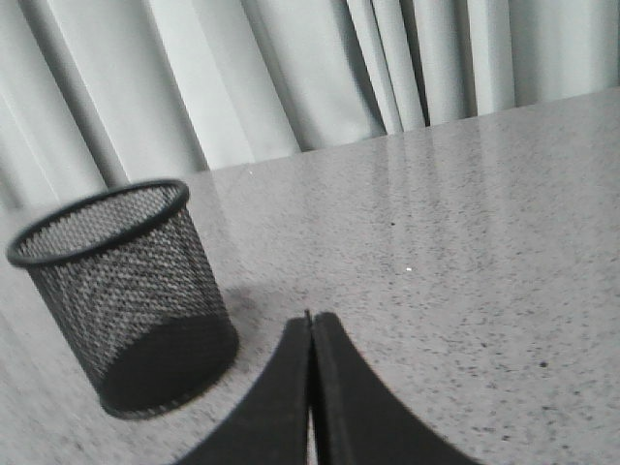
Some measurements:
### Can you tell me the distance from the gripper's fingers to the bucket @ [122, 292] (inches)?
5.3in

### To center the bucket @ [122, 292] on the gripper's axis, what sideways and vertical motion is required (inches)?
3.4in to the left, 1.4in down

